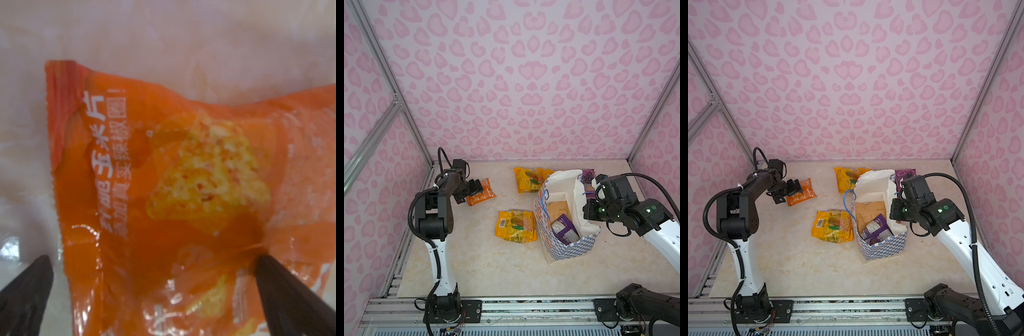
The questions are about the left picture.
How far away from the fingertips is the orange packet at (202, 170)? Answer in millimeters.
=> 54 millimeters
